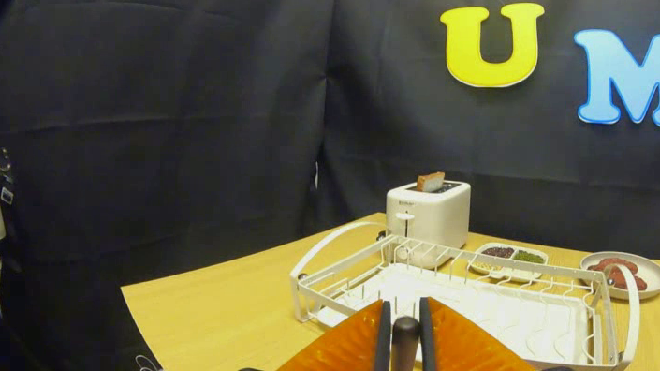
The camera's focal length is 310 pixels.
1. Say the depth of the spot at pixel (232, 330).
39.0 cm
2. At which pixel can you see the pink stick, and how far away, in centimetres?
no pink stick in this image
3. Where in the image do you see the worktop, and how far from the camera (in centimetres)?
(222, 319), 41.8 cm
4. Find a toaster. Give the pixel, then the depth in centimetres.
(428, 211), 54.1 cm
5. Find the rack and give the pixel.
(512, 300)
